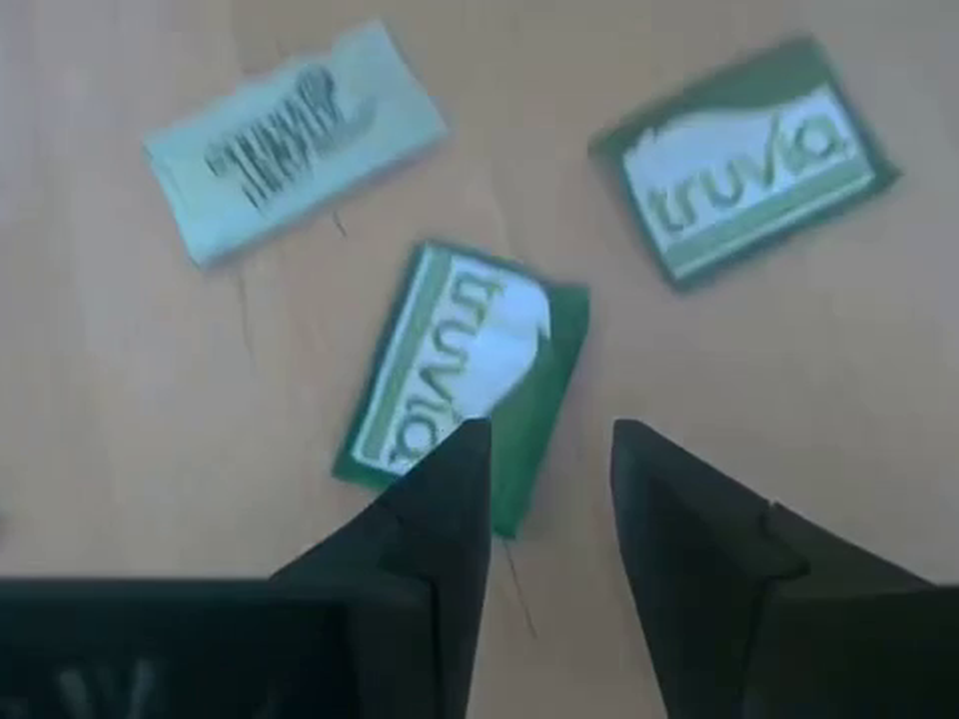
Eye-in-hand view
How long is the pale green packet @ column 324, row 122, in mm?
Around 61 mm, longest side.
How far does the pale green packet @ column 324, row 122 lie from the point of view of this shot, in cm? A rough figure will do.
Roughly 14 cm.
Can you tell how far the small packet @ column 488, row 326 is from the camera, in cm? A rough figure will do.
Close to 13 cm.
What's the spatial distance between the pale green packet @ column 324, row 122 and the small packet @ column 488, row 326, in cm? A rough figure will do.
That's roughly 6 cm.
